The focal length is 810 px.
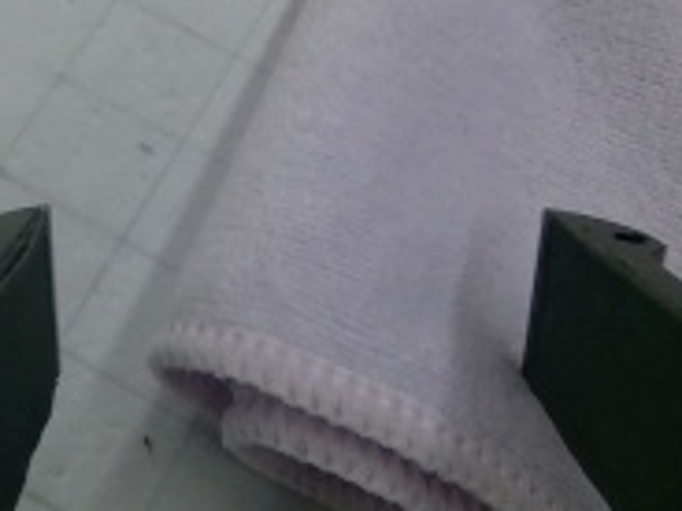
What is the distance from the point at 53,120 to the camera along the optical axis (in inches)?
4.99

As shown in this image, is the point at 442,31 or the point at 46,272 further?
the point at 442,31

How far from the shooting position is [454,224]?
0.112m

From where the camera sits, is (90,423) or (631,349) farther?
(90,423)

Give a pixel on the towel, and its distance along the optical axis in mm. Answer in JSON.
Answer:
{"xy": [635, 5], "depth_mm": 145}

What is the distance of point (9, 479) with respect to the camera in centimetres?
7.6

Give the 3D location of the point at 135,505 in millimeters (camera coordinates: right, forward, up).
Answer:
(-29, 112, -36)

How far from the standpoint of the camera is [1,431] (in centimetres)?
7.4

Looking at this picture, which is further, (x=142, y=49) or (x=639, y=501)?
(x=142, y=49)

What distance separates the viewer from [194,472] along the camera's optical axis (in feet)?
0.379

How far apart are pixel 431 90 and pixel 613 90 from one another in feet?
0.111

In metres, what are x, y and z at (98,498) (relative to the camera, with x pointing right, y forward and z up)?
(-0.035, 0.111, -0.034)

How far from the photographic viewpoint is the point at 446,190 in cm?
11.5

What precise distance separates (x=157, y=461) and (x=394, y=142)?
5.7cm

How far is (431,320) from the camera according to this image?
0.328 feet

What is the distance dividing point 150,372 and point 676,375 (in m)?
0.070

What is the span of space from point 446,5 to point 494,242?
0.043m

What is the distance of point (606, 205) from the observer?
5.03 inches
